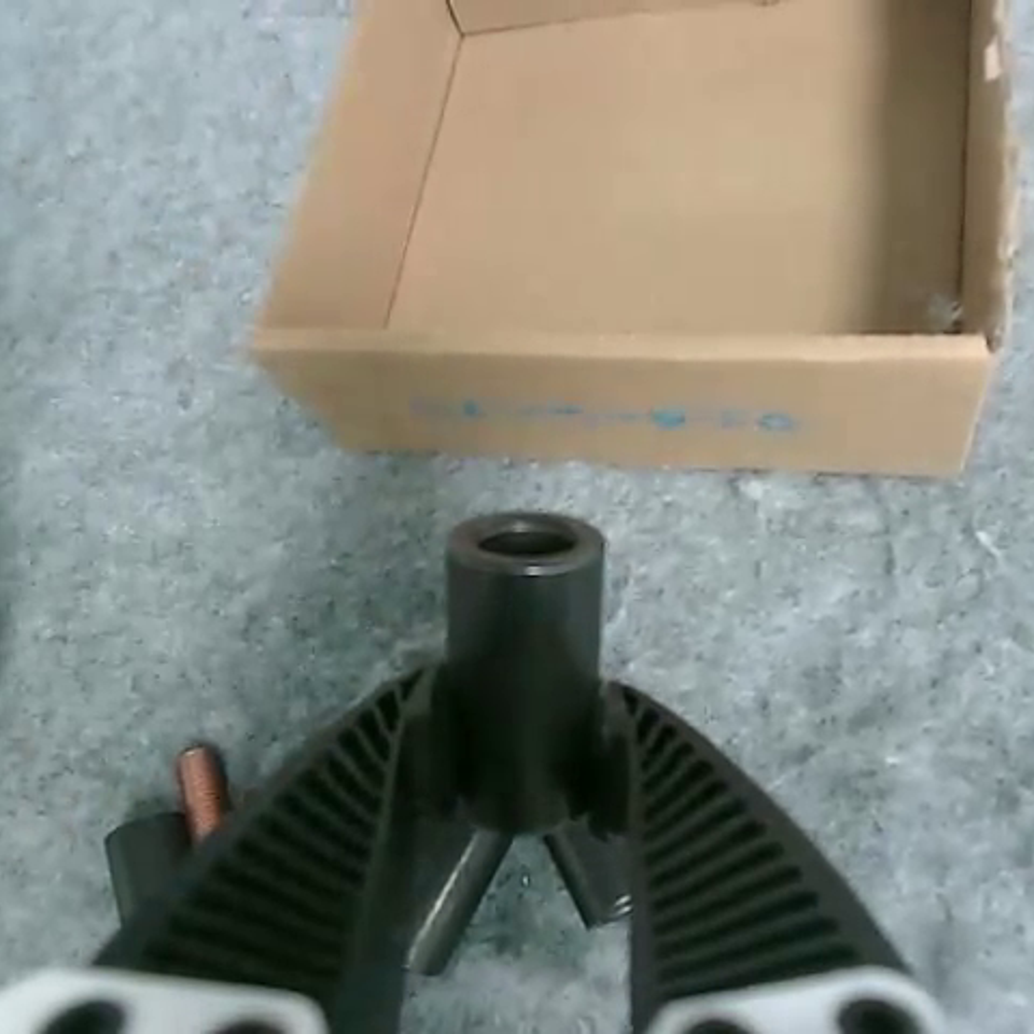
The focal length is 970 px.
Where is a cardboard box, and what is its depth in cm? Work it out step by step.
Pixel: (636, 406)
Opposite edges: (294, 216), (1011, 240)
Span in pixels = √((1011 − 294)² + (240 − 216)²) = 717 px
True span ≈ 15.3 cm
Depth = focal length × true span / span in pixels = 970 × 15.3 / 717 = 20.7 cm
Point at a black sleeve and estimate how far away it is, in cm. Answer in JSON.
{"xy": [526, 643], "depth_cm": 11.7}
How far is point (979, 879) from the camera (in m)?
0.181
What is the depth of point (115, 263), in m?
0.308
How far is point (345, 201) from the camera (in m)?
0.241
